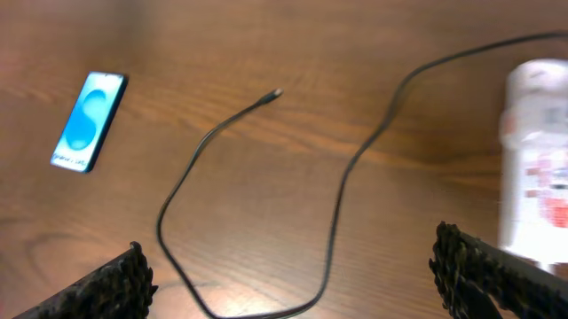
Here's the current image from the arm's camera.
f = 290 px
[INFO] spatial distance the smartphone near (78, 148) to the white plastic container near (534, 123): 0.556m.
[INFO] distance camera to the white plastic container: 0.262m.
